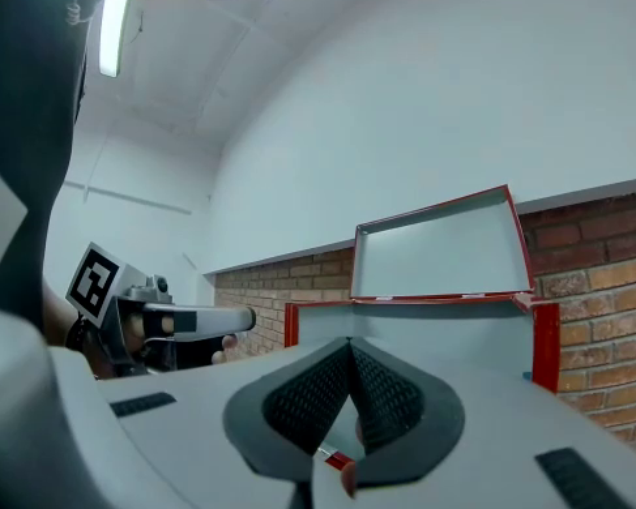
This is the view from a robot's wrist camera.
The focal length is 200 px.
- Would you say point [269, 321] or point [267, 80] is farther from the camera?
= point [267, 80]
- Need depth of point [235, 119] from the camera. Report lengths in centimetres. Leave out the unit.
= 197.9
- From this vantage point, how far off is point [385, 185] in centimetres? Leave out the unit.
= 47.7
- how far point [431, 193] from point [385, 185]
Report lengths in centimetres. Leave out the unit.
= 13.2
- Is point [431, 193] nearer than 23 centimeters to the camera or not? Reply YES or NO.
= NO.
